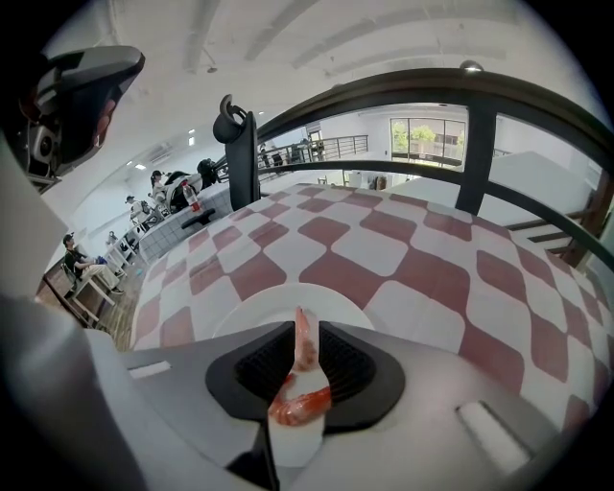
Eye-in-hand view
So how far away from us is the spot at (x=321, y=209) in this picture in inches? Use a full sentence.
Relative to the camera, the spot at (x=321, y=209) sits at a depth of 11.9 inches.
What is the depth value of the spot at (x=440, y=252) in inches? Use a full sentence.
The spot at (x=440, y=252) has a depth from the camera of 5.7 inches.
which is deeper the spot at (x=439, y=269) or the spot at (x=236, y=232)
Use a full sentence.
Depth comparison of the spot at (x=439, y=269) and the spot at (x=236, y=232): the farther is the spot at (x=236, y=232).
Need depth of the spot at (x=413, y=302) from the camera. Measure in inches. Use a full sentence.
From the viewpoint of this photo, the spot at (x=413, y=302) is 4.5 inches away.
What's the 3D distance the spot at (x=413, y=302) to the spot at (x=321, y=209) in inches? Use a full sentence.
The Euclidean distance from the spot at (x=413, y=302) to the spot at (x=321, y=209) measures 9.5 inches.
Is the spot at (x=311, y=254) nearer the camera than the spot at (x=414, y=189) is? (Y/N)
Y
What's the length of the vector from the spot at (x=439, y=269) to the spot at (x=440, y=252) in inches? Use a full sentence.
The straight-line distance between the spot at (x=439, y=269) and the spot at (x=440, y=252) is 1.2 inches.
